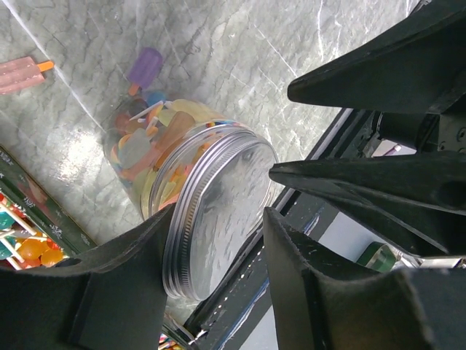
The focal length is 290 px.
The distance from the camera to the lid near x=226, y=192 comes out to 0.127 meters.
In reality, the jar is 0.079 meters wide.
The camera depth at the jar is 0.142 meters.
